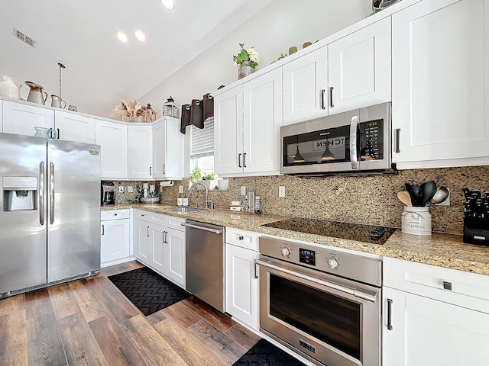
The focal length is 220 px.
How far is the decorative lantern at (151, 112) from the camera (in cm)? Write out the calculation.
Opposite edges: (150, 103), (151, 122)
Real size ≈ 34.4 cm
Apparent size = √((151 − 150)² + (122 − 103)²) = 19 px
Depth = focal length × real size / apparent size = 220 × 34.4 / 19 = 398.3 cm
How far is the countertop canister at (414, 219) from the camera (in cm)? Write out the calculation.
Opposite edges: (401, 220), (431, 220)
Real size ≈ 18.8 cm
Apparent size = 431 − 401 = 30 px
Depth = focal length × real size / apparent size = 220 × 18.8 / 30 = 137.9 cm
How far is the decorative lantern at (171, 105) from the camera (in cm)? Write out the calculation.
Opposite edges: (171, 96), (171, 117)
Real size ≈ 35.2 cm
Apparent size = 117 − 96 = 21 px
Depth = focal length × real size / apparent size = 220 × 35.2 / 21 = 368.8 cm
